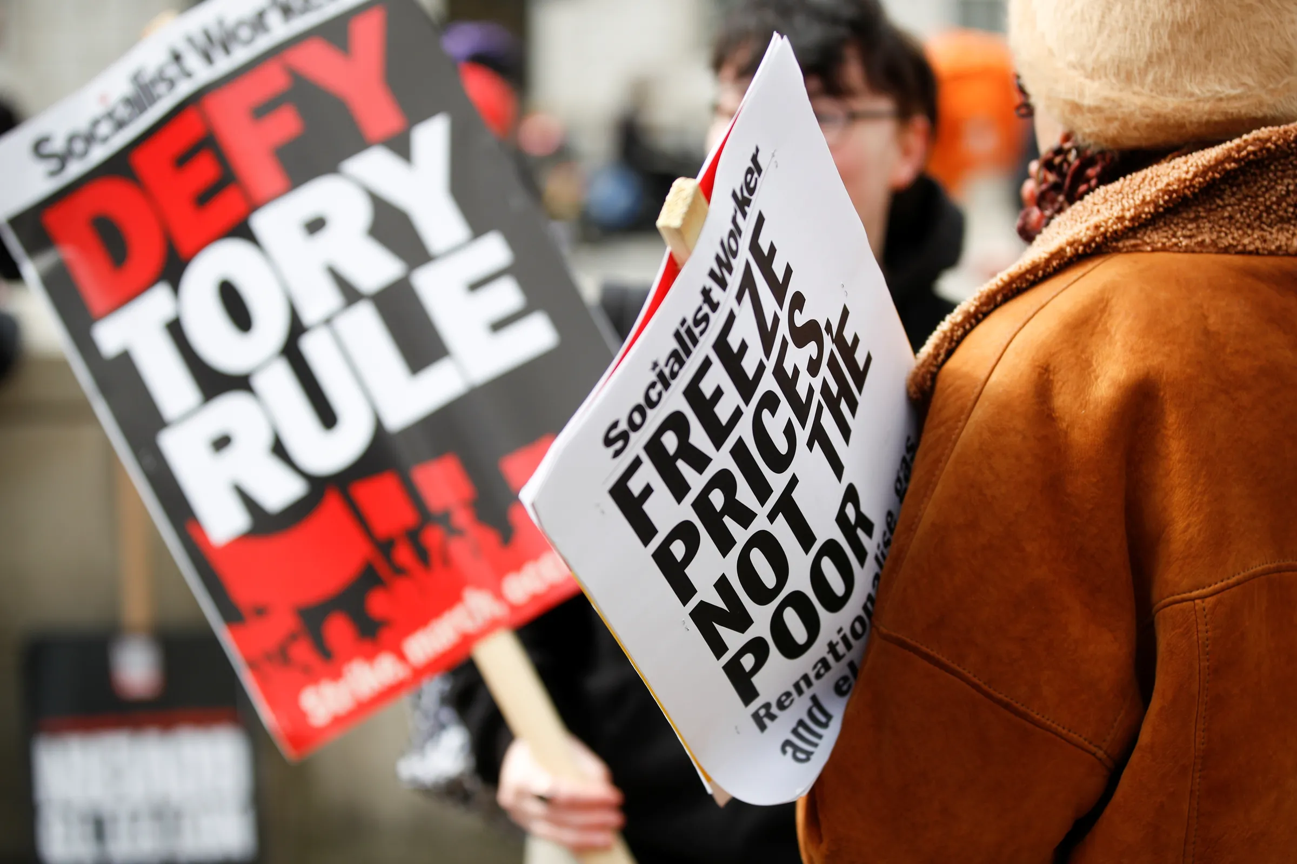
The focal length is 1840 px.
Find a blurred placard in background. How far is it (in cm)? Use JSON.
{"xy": [139, 755], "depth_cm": 293.3}
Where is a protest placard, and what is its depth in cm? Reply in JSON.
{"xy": [746, 458], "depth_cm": 141.2}
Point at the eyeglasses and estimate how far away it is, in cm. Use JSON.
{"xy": [847, 118], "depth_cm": 201.1}
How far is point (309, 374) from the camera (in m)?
1.895
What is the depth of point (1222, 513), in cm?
140.5
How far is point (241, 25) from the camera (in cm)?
191.6
